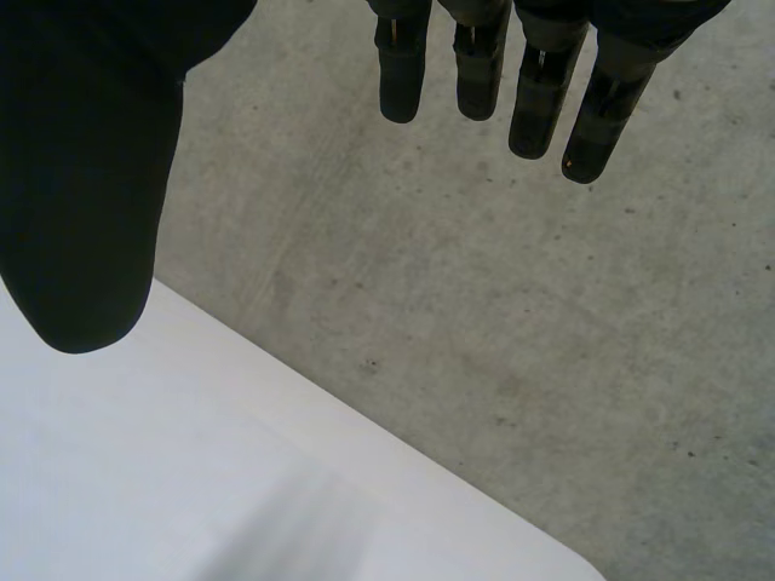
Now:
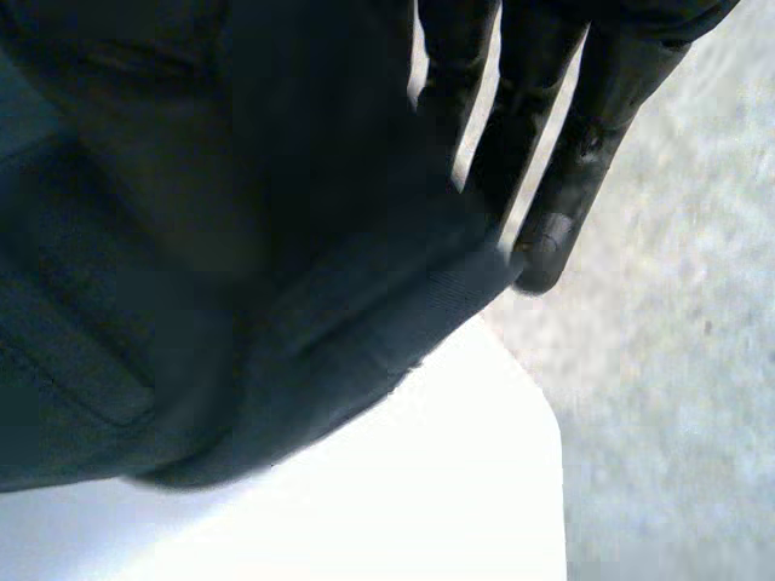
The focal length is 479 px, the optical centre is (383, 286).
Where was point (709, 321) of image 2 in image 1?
[688, 448]
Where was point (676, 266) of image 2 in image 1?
[641, 413]
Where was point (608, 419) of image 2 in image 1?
[649, 560]
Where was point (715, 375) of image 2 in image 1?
[716, 492]
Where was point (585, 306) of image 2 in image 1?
[586, 466]
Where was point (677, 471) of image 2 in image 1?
out of view
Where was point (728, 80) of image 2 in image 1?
[613, 273]
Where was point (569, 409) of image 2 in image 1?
[613, 561]
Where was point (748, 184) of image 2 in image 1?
[663, 338]
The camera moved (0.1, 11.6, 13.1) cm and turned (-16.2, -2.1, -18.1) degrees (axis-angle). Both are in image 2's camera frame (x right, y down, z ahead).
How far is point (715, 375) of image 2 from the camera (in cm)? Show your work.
Match in image 1: (716, 492)
Lens distortion: small
Without the rotation = (716, 492) rotated by (16.2, 2.1, 18.1) degrees = (652, 436)
Disparity in x = 652 − 715 = -63 px
Pixels from centre = 652 − 383 = 269 px
Depth = (focal length × move right − pixels from centre × move ahead) ÷ disparity = (479 × 0.1 − 269 × 13.1) ÷ (-63) = (47.9 − 3523.9) ÷ (-63) = -3476 ÷ (-63) = 55.2 cm
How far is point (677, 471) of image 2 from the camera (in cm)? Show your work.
Match in image 1: out of view, so can't triangulate
Estimated depth ≈ 60.2 cm
